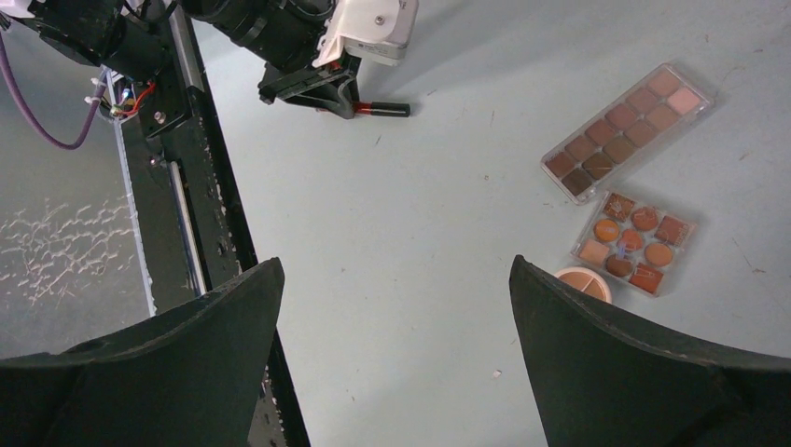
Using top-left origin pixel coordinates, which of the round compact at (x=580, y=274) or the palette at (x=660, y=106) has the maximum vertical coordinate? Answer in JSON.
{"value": "the round compact"}

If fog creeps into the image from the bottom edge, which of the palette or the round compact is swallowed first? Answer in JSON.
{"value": "the round compact"}

